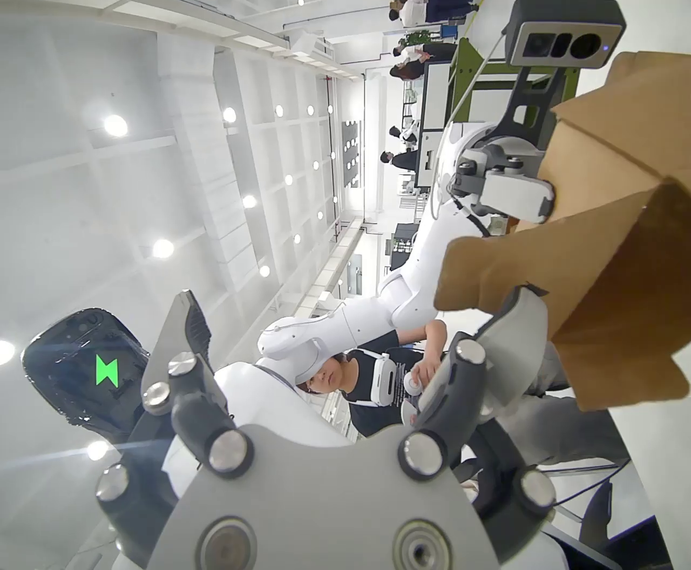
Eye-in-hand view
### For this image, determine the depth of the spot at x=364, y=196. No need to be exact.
7.0 m

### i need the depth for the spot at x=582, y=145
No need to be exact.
0.1 m

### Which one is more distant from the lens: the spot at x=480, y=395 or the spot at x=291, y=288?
The spot at x=291, y=288

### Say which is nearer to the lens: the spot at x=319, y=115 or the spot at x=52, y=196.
The spot at x=52, y=196

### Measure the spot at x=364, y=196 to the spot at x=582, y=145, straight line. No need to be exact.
7.3 m

